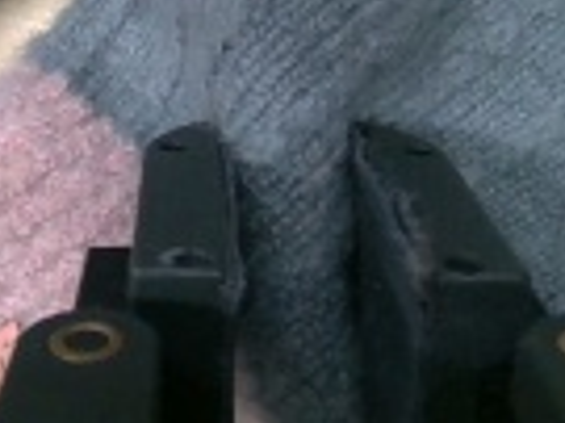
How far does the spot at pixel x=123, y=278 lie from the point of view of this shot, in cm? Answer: 8.4 cm
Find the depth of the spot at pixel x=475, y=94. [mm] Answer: 101 mm
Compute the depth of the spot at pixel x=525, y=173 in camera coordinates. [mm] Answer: 101 mm
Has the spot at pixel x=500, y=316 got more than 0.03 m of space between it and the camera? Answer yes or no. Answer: yes
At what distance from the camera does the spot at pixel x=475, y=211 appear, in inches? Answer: 3.3 in
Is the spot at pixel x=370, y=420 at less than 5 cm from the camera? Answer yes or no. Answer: no
